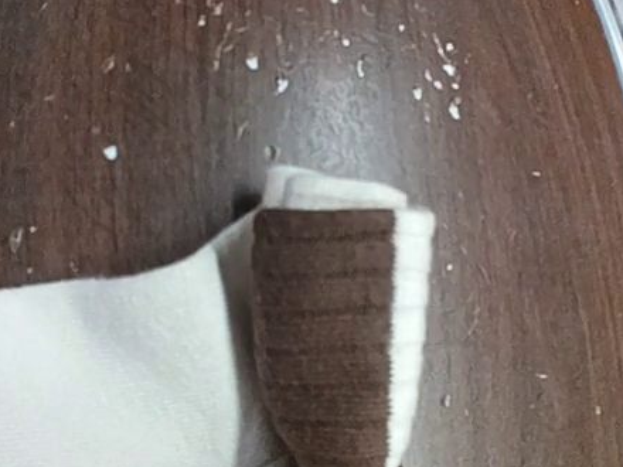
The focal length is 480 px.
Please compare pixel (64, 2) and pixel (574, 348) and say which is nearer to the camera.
pixel (64, 2)
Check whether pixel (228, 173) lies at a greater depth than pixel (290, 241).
yes
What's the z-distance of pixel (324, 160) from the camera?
~11.6 cm
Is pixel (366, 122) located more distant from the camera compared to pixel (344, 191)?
yes
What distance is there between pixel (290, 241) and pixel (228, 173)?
~3.3 cm
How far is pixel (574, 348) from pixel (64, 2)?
~17.9 cm
